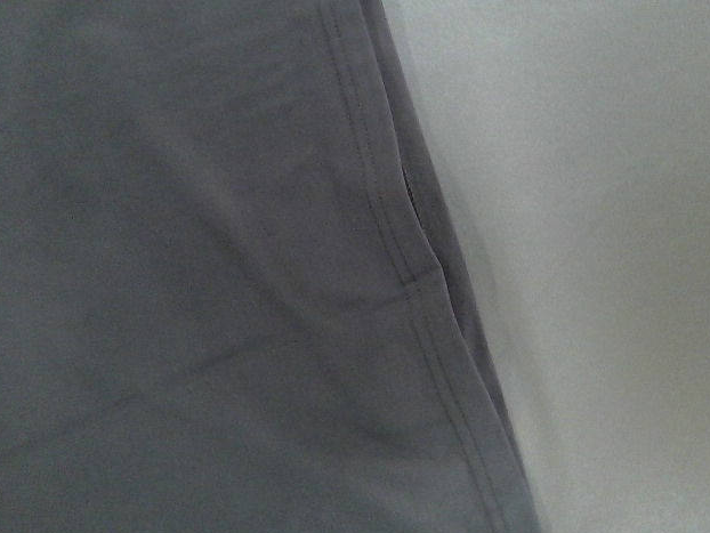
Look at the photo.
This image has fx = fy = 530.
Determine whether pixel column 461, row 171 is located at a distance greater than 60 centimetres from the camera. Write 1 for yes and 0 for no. 0
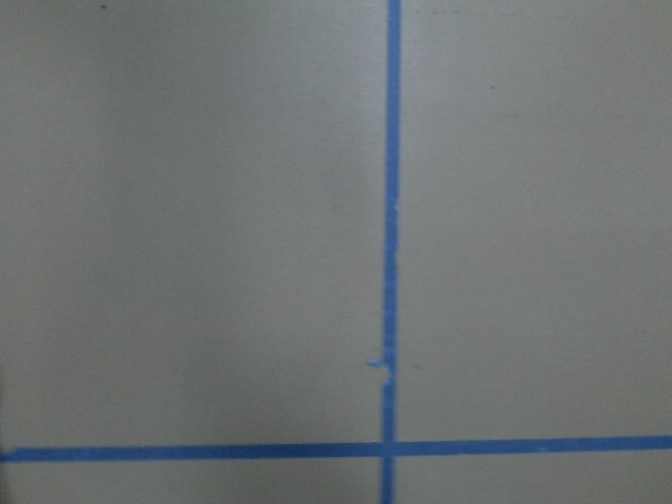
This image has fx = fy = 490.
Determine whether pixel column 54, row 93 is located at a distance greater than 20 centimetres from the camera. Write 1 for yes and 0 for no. 1
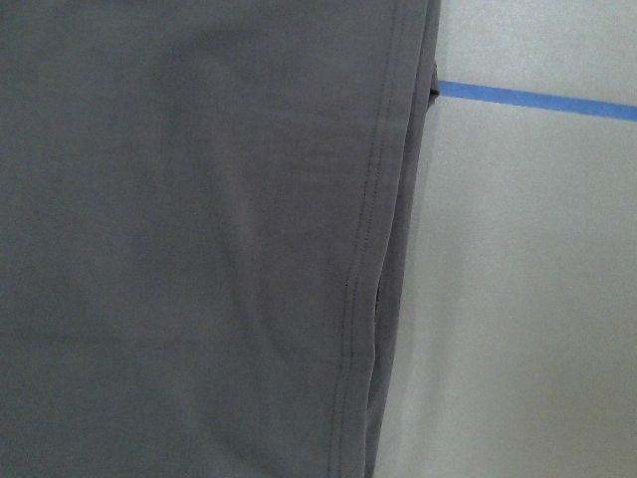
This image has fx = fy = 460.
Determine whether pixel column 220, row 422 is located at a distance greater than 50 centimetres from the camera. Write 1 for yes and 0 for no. 0
